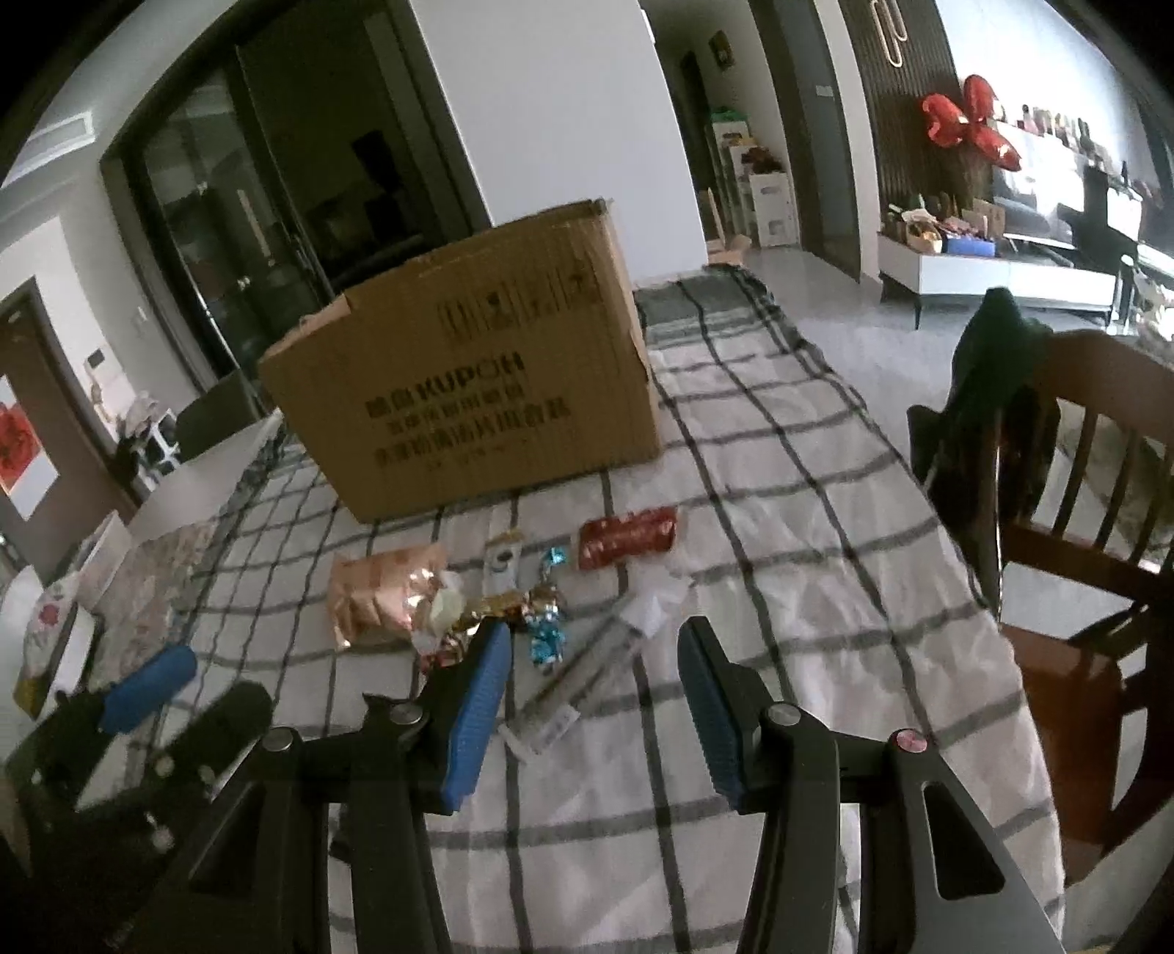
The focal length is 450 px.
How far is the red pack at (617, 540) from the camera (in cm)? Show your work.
Real span ≈ 5.1 cm
Edge pixels: (577, 548), (678, 528)
Span in the image = √((678 - 577)² + (548 - 528)²) = 103 px
Depth = focal length · real span / span in the image = 450 · 5.1 / 103 = 22.3 cm
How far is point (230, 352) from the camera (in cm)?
142.3
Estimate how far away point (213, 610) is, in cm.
30.7
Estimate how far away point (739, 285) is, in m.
0.449
